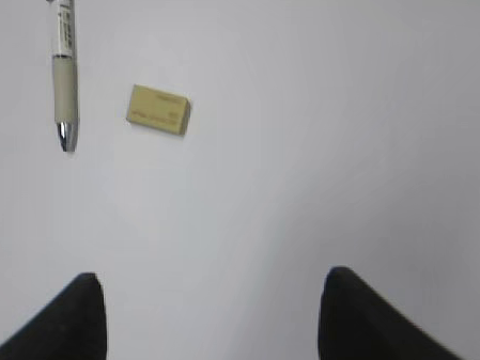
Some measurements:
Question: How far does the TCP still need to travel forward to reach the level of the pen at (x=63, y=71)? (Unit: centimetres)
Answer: Around 20.7 centimetres

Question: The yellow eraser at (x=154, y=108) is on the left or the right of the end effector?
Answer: Left

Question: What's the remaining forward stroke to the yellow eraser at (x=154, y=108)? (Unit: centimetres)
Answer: Around 19.3 centimetres

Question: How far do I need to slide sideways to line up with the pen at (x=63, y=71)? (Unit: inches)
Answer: Left: 3.2 inches

